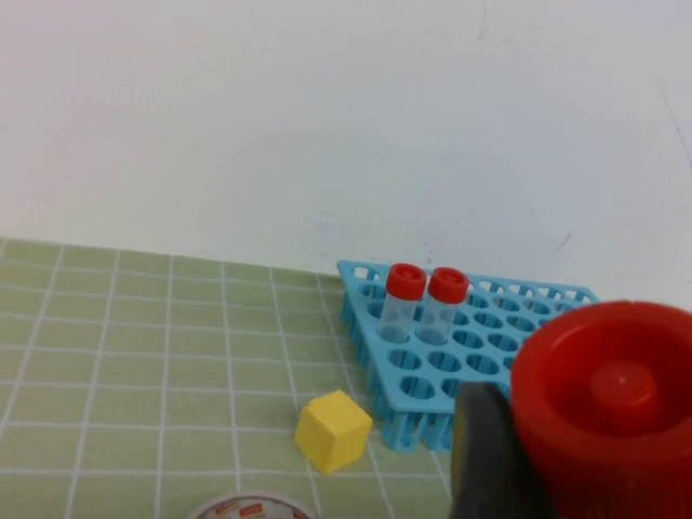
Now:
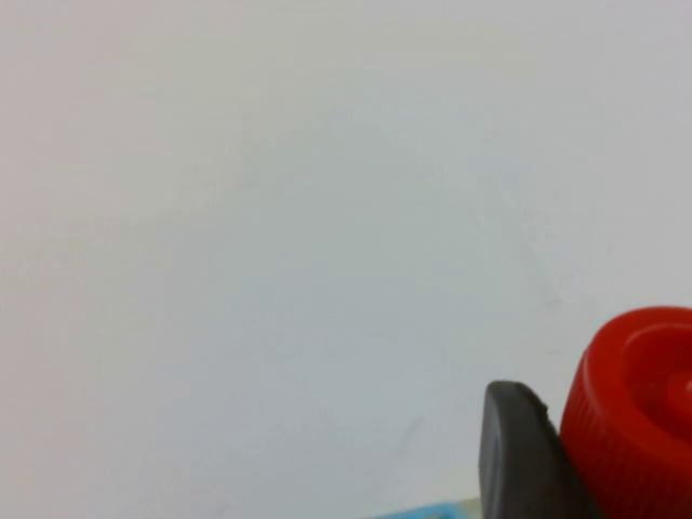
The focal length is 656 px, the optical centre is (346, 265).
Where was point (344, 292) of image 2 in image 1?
[556, 129]
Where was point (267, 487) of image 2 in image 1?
[471, 262]
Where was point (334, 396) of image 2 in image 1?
[532, 207]
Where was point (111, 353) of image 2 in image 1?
[397, 139]
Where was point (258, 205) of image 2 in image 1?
[511, 51]
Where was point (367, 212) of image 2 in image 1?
[587, 69]
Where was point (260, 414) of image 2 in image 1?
[477, 207]
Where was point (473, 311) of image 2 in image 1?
[654, 165]
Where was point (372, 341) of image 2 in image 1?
[569, 171]
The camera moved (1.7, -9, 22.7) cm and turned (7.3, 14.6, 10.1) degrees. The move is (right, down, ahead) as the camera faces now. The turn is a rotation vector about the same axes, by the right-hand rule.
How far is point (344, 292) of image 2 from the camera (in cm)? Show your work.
In image 1: (556, 129)
Lens distortion: small
With the camera's turn undone = (556, 129) rotated by (-7.3, -14.6, -10.1) degrees = (362, 200)
Shift in y = 200 − 292 = -92 px
Pixels from centre = 200 − 265 = -65 px
Depth = (focal length × move down − pixels from centre × move ahead) / shift = (656 × (-9) − (-65) × 22.7) / (-92) = (-5904 − (-1475.5)) / (-92) = -4428.5 / (-92) = 48.1 cm
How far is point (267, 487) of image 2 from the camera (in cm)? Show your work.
In image 1: (471, 262)
Lens distortion: small
With the camera's turn undone = (471, 262) rotated by (-7.3, -14.6, -10.1) degrees = (308, 338)
Shift in y = 338 − 487 = -149 px
Pixels from centre = 338 − 265 = 73 px
Depth = (focal length × move down − pixels from centre × move ahead) / shift = (656 × (-9) − 73 × 22.7) / (-149) = (-5904 − 1657.1) / (-149) = -7561.1 / (-149) = 50.7 cm
